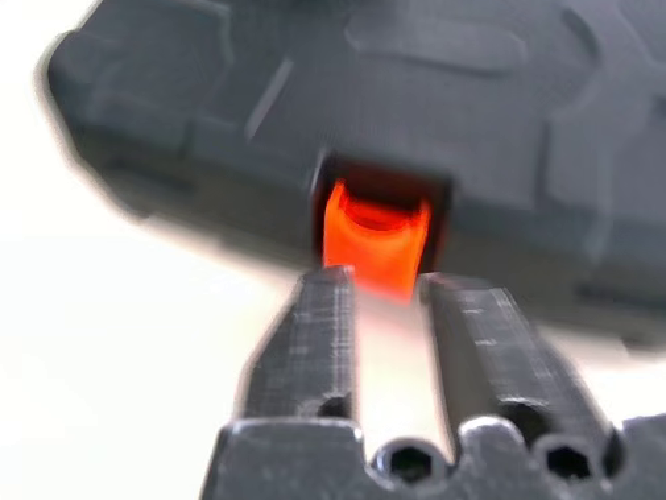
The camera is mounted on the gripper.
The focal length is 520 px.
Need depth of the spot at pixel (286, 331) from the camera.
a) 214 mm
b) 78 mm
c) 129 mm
b)
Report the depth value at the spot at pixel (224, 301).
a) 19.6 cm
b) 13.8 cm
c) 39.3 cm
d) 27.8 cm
a)
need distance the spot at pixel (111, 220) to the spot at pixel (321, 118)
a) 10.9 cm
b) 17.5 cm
a)
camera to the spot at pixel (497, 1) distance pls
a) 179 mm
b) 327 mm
a)
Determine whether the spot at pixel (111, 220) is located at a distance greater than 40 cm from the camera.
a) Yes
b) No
b)
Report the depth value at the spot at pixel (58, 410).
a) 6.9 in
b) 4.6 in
a)
